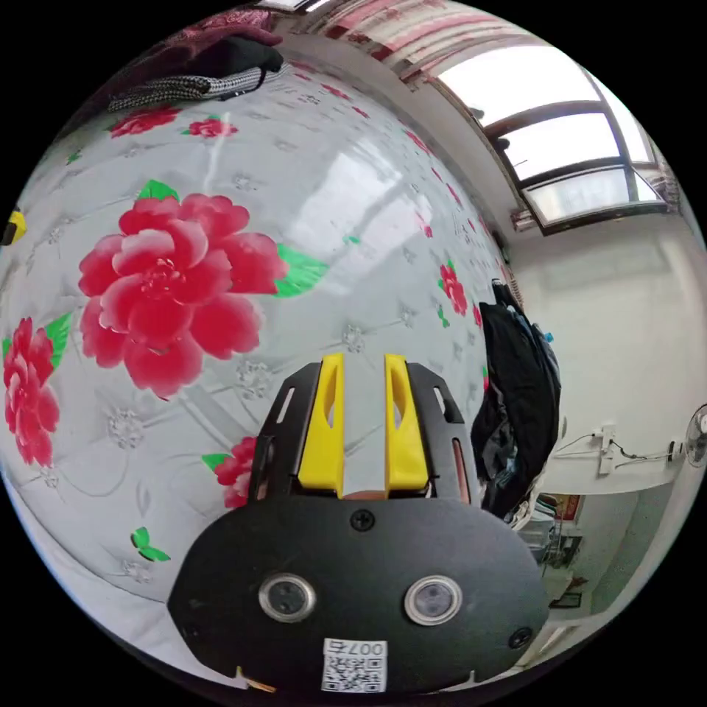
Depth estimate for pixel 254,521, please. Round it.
Its depth is about 4 cm.

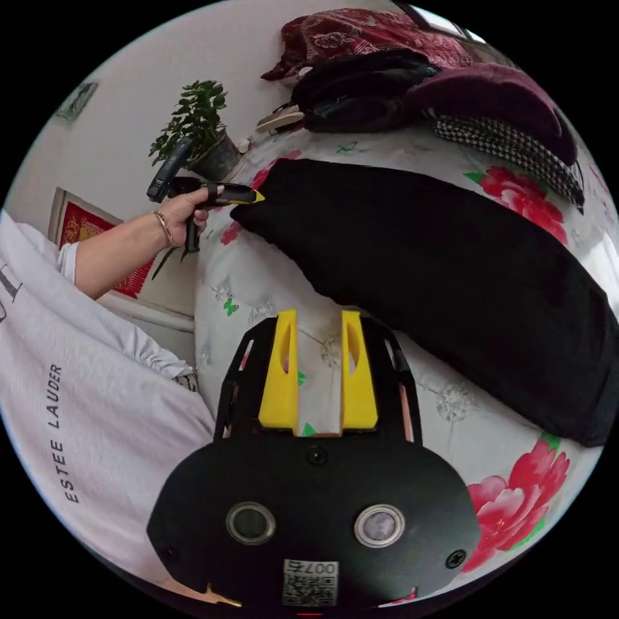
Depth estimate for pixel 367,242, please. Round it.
Its depth is about 18 cm.

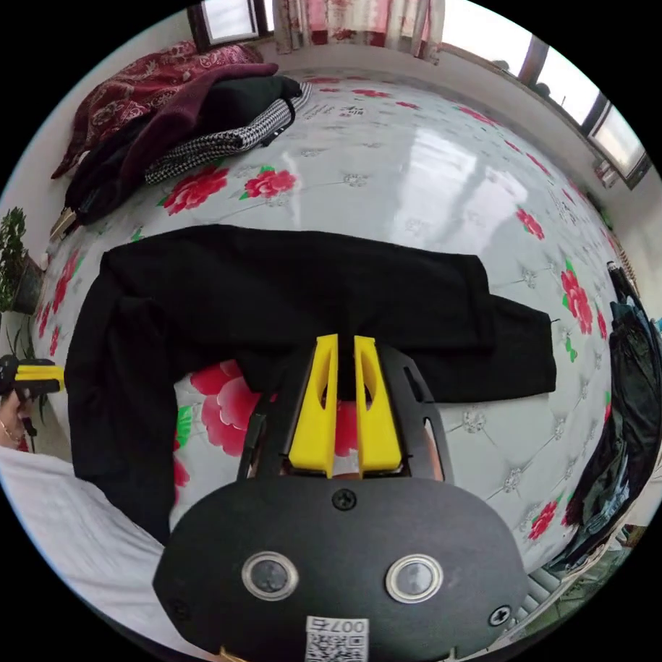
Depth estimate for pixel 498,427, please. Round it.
Its depth is about 18 cm.

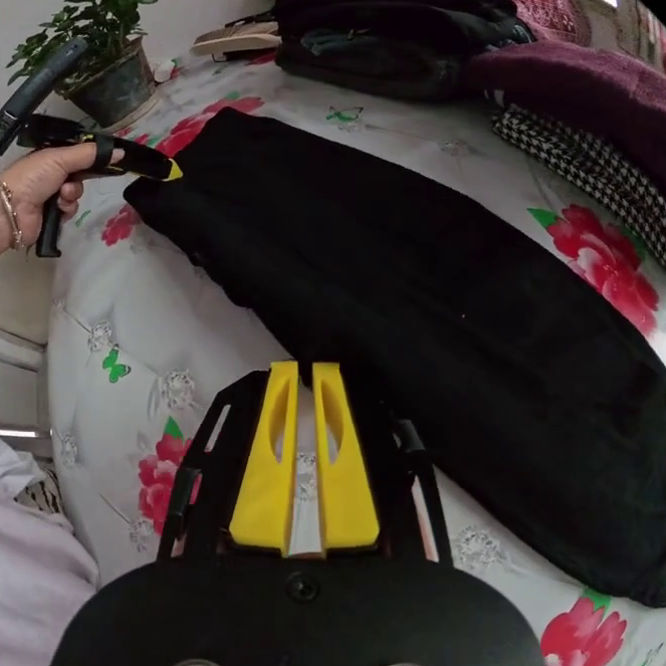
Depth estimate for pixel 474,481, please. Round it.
Its depth is about 15 cm.

